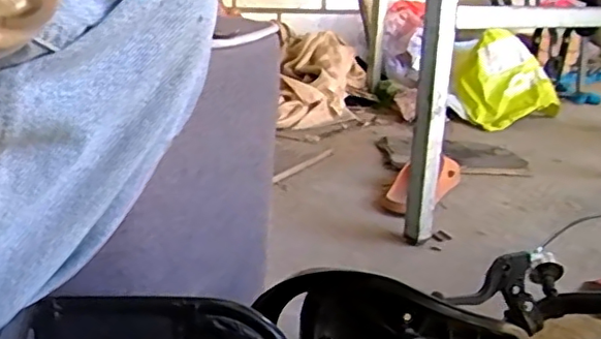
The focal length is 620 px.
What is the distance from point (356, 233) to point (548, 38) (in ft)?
3.317

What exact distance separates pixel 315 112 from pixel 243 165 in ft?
2.717

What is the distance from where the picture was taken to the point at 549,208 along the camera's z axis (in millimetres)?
977

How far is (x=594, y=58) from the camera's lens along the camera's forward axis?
216.4 centimetres

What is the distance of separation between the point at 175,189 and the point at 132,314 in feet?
0.331

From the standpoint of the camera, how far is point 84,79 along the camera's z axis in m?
0.279

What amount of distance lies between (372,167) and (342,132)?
0.204 m

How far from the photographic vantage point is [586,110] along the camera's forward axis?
1.549 m

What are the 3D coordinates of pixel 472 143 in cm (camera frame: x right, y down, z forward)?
(36.4, -5.6, 131.5)

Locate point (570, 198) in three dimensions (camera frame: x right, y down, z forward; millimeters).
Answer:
(436, 47, 1002)

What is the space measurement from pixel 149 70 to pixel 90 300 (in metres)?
0.212

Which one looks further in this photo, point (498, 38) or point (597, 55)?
point (597, 55)

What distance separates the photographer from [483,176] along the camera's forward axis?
1106 mm

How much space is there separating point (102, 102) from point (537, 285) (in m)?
0.478

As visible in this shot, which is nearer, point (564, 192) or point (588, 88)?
point (564, 192)

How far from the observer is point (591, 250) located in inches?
32.70

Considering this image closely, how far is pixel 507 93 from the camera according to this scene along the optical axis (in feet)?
4.701

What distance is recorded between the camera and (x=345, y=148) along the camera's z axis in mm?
1276

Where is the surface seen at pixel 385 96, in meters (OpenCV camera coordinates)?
(0.219, -0.188, 1.599)

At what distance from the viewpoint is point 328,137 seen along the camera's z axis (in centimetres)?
129.4

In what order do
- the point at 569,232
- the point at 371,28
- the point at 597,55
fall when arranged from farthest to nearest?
the point at 597,55 → the point at 371,28 → the point at 569,232

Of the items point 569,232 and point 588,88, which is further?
point 588,88

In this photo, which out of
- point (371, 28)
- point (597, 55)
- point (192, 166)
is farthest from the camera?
point (597, 55)
